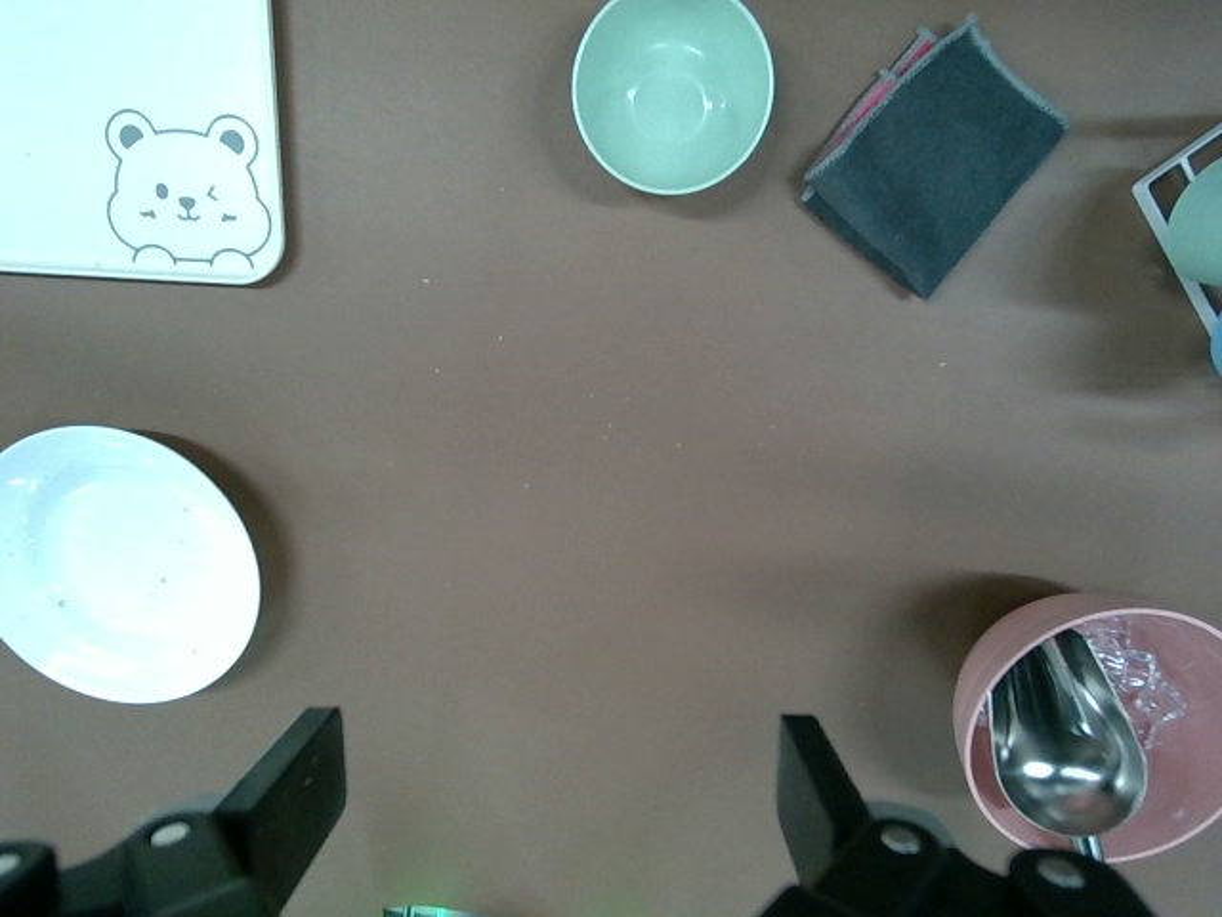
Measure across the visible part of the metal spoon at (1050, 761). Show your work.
Physical size ≈ 9.7 cm
Endpoints: (1003, 786), (1128, 720)
Size in the image = sqrt((1128 - 1003)^2 + (786 - 720)^2) = 141 px
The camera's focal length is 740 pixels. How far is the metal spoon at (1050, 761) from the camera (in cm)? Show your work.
Depth = focal length * physical size / size in the image = 740 * 9.7 / 141 = 50.9 cm
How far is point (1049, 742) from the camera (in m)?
0.522
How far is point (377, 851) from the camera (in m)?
0.651
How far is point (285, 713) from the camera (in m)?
0.619
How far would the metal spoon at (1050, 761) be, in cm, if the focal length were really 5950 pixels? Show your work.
Depth = focal length * physical size / size in the image = 5950 * 9.7 / 141 = 409.3 cm
